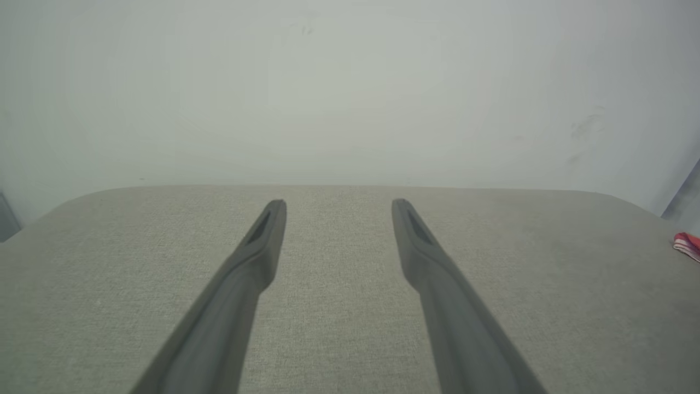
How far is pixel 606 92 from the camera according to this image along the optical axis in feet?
2.143

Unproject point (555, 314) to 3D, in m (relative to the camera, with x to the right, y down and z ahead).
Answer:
(0.202, 0.125, 0.254)

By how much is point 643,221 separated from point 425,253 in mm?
636

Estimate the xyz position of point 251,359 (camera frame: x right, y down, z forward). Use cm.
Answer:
(-7.3, 12.9, 19.9)

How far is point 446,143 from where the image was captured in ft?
2.163

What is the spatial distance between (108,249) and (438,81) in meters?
0.634

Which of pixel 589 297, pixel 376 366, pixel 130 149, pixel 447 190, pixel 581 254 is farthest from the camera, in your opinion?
pixel 130 149

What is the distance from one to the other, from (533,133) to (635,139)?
13.96 inches

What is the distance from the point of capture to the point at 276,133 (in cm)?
59.5

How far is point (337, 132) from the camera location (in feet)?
2.006

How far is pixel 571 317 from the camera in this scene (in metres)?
0.252

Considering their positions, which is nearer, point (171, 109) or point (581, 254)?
point (581, 254)

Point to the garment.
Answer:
(688, 244)

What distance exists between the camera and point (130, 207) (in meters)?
0.378

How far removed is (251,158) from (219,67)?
19.6 centimetres

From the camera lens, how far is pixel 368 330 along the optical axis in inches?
8.95

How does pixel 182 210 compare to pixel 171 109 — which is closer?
pixel 182 210

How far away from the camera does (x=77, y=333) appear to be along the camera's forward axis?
20.3cm
